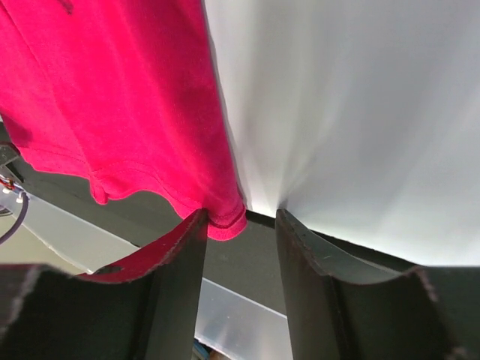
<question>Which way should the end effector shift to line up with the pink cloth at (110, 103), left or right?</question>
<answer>I'd say left.</answer>
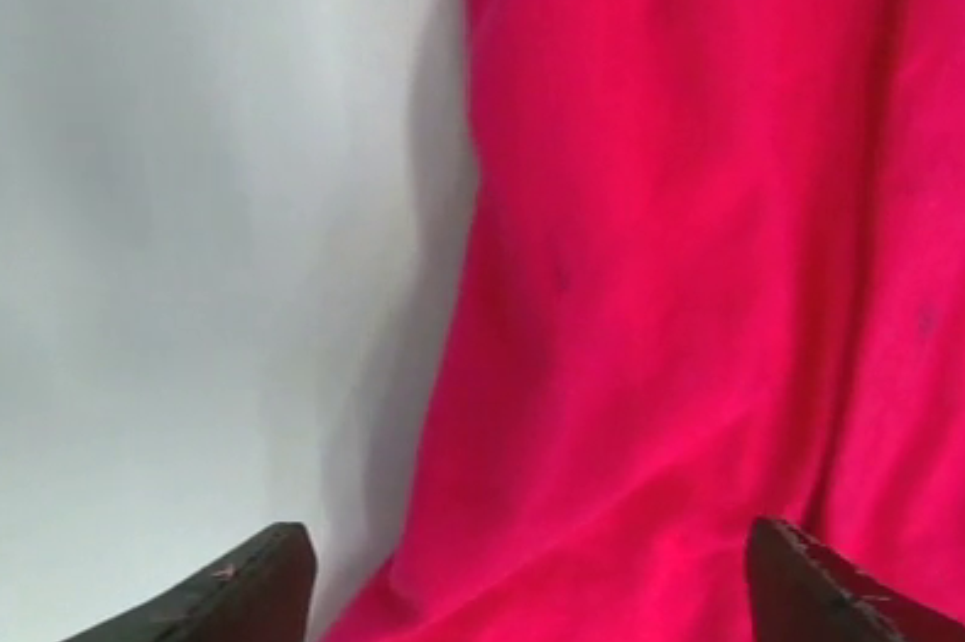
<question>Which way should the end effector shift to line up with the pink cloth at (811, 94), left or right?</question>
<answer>I'd say right.</answer>
